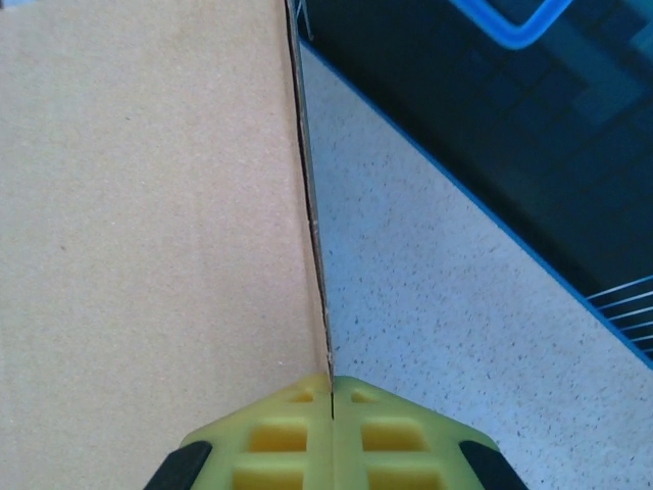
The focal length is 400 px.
What's the distance between point <495, 333> and point <516, 304>? [millimetres] 48
Please compare point <495, 333> and point <554, 259> and say which is nearer to the camera. point <495, 333>
Can you measure point <554, 259> to point <121, 360>? [millimetres] 490
What's the camera's distance to point <217, 409>? [millimetres] 135
Tell me the depth offset from point <544, 449> to point <516, 304>. [millimetres] 57
Find the distance between point <121, 360> and the camera. [millimetres] 140
